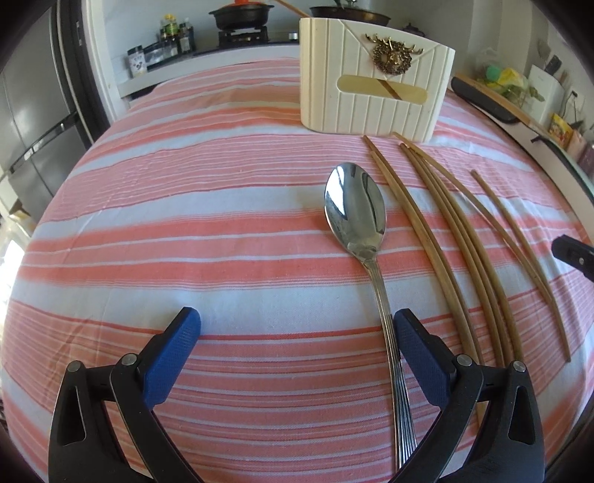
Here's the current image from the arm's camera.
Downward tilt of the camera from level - 54°
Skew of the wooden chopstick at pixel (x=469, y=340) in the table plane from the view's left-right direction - 78°
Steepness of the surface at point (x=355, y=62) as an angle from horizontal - 90°
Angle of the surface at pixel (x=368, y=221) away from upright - 68°
